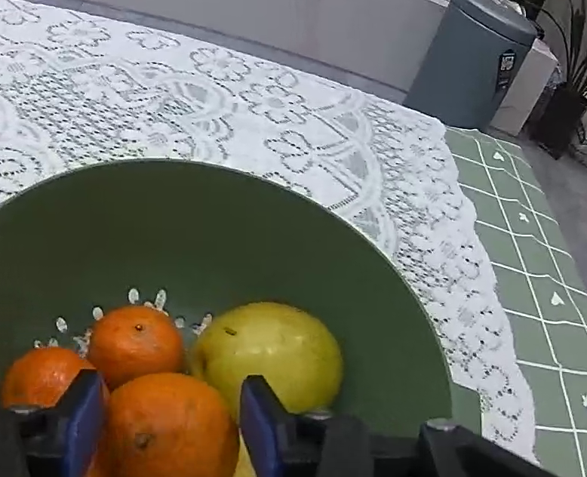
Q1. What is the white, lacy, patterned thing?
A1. It is a lace tablecloth.

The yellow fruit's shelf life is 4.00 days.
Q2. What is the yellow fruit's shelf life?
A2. The yellow fruit's shelf life is 4.00 days.

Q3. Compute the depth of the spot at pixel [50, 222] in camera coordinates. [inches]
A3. around 8.7 inches

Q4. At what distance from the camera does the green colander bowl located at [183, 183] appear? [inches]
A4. around 10.0 inches

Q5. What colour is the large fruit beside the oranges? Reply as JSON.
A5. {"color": "yellow"}

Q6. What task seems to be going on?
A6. Picking up fruit

